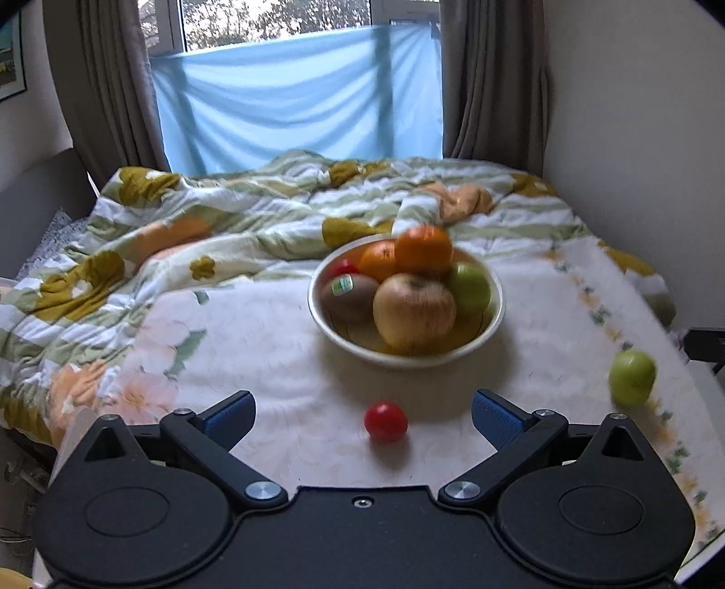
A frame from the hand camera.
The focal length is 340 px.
<question>Figure out whether the yellow-red apple located at (x=413, y=311) or the cloth located at (x=271, y=362) is nearer the camera.</question>
<answer>the yellow-red apple</answer>
<question>Find the real distance, not the image one, between the small red tomato located at (x=385, y=420) and the yellow-red apple located at (x=413, y=311).</question>
<answer>roughly 3.4 inches</answer>
<question>Ranking the small red tomato located at (x=385, y=420) and the rumpled flowered duvet located at (x=204, y=217) by distance from the camera, which comes out farther?</question>
<answer>the rumpled flowered duvet</answer>
<question>Estimate the distance that separates the cream bowl located at (x=495, y=317) and the cloth located at (x=271, y=362).</question>
<answer>roughly 8.4 inches</answer>
<question>the cream bowl located at (x=495, y=317) further from lens than pixel (x=467, y=123)
True or false?</question>
<answer>false</answer>
